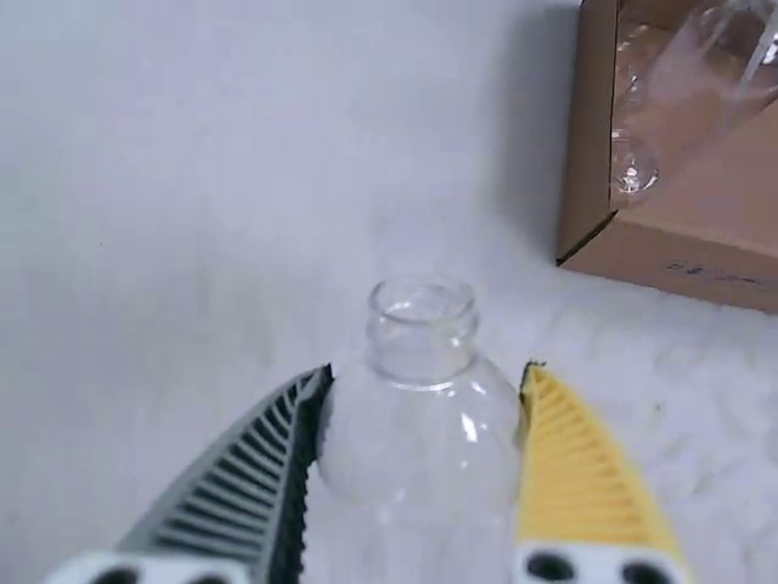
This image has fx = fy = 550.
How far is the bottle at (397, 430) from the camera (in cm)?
11.2
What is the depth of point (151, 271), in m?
0.228
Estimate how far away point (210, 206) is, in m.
0.240
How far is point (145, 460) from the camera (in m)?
0.206
